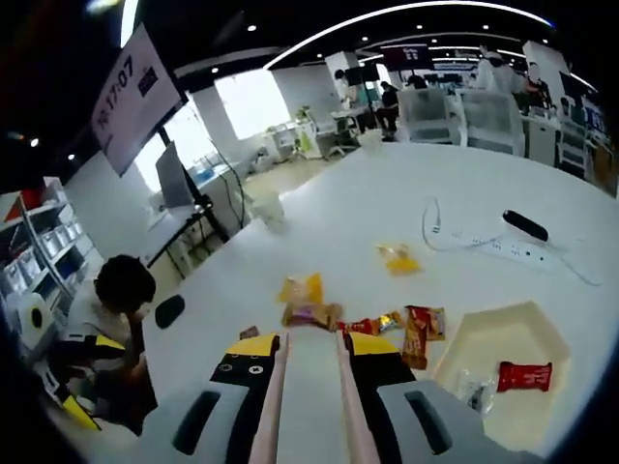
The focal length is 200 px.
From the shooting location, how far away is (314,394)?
196 millimetres

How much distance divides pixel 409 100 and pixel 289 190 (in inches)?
78.65

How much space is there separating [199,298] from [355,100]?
427.7 cm

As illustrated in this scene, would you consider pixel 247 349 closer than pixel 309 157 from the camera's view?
Yes

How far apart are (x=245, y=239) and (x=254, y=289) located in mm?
211

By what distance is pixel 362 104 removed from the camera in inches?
127.75

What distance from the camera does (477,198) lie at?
0.362 meters

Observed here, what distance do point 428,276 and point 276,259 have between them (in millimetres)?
302

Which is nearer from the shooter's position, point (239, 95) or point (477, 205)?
point (477, 205)

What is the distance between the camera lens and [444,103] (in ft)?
3.751

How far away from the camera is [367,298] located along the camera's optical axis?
11.31 inches

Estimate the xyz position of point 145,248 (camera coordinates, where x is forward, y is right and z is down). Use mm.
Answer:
(540, -586, 34)

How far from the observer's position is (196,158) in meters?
3.660

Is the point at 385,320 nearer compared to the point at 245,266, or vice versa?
the point at 385,320

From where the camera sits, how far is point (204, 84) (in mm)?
3212

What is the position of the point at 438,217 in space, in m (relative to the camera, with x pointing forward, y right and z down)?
(0.364, 0.258, -0.046)

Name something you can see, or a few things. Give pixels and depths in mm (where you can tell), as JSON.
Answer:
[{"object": "wrapped snacks", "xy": [308, 314], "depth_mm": 278}, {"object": "container", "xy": [503, 333]}]

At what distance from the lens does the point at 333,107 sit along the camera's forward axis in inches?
216.01
